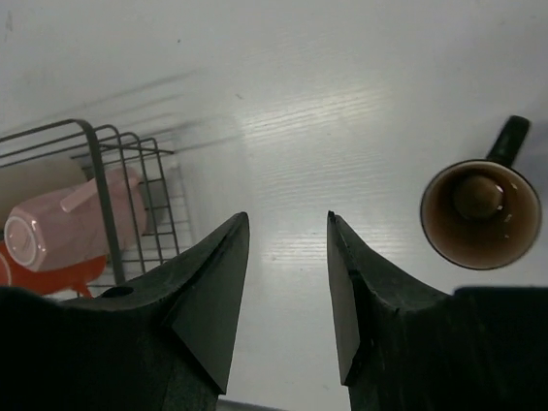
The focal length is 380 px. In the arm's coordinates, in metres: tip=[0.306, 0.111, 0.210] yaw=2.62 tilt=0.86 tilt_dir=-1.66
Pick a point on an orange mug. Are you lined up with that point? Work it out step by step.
Orange mug: at (2, 270)
Spot straight below the gripper: (398, 172)
Offset right in the image ≈ -0.364 m
Offset up in the image ≈ -0.104 m
Image right, in the arm's axes = (cos(yaw), sin(yaw)) = (cos(2.62), sin(2.62)) = (-0.867, 0.498)
Image up, in the arm's axes = (-sin(yaw), cos(yaw)) = (-0.498, -0.867)
Move = offset right × image right + offset up × image up = -0.364 × (-0.867, 0.498) + (-0.104) × (-0.498, -0.867) = (0.367, -0.091) m
New position = tip + move = (0.306, 0.111) + (0.367, -0.091) = (0.673, 0.020) m
Distance to move = √(0.367² + (-0.091)²) = 0.378 m
Lined up (within 0.02 m)? 0.378 ≥ 0.02, so no
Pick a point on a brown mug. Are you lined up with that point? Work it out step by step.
Brown mug: at (480, 206)
Spot straight below the gripper: (398, 172)
Offset right in the image ≈ 0.067 m
Offset up in the image ≈ -0.024 m
Image right, in the arm's axes = (cos(yaw), sin(yaw)) = (cos(2.62), sin(2.62)) = (-0.867, 0.498)
Image up, in the arm's axes = (-sin(yaw), cos(yaw)) = (-0.498, -0.867)
Move = offset right × image right + offset up × image up = 0.067 × (-0.867, 0.498) + (-0.024) × (-0.498, -0.867) = (-0.046, 0.054) m
New position = tip + move = (0.306, 0.111) + (-0.046, 0.054) = (0.260, 0.165) m
Distance to move = √((-0.046)² + 0.054²) = 0.071 m
Lined up (within 0.02 m)? 0.071 ≥ 0.02, so no
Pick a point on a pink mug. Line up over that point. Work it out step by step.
Pink mug: at (53, 231)
Spot straight below the gripper: (398, 172)
Offset right in the image ≈ -0.278 m
Offset up in the image ≈ -0.054 m
Image right, in the arm's axes = (cos(yaw), sin(yaw)) = (cos(2.62), sin(2.62)) = (-0.867, 0.498)
Image up, in the arm's axes = (-sin(yaw), cos(yaw)) = (-0.498, -0.867)
Move = offset right × image right + offset up × image up = -0.278 × (-0.867, 0.498) + (-0.054) × (-0.498, -0.867) = (0.268, -0.092) m
New position = tip + move = (0.306, 0.111) + (0.268, -0.092) = (0.574, 0.019) m
Distance to move = √(0.268² + (-0.092)²) = 0.283 m
Already lined up (within 0.02 m)? 0.283 ≥ 0.02, so no
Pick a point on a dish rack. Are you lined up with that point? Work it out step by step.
Dish rack: at (157, 158)
Spot straight below the gripper: (398, 172)
Offset right in the image ≈ -0.274 m
Offset up in the image ≈ 0.004 m
Image right, in the arm's axes = (cos(yaw), sin(yaw)) = (cos(2.62), sin(2.62)) = (-0.867, 0.498)
Image up, in the arm's axes = (-sin(yaw), cos(yaw)) = (-0.498, -0.867)
Move = offset right × image right + offset up × image up = -0.274 × (-0.867, 0.498) + 0.004 × (-0.498, -0.867) = (0.236, -0.140) m
New position = tip + move = (0.306, 0.111) + (0.236, -0.140) = (0.542, -0.029) m
Distance to move = √(0.236² + (-0.140)²) = 0.274 m
Lined up (within 0.02 m)? 0.274 ≥ 0.02, so no
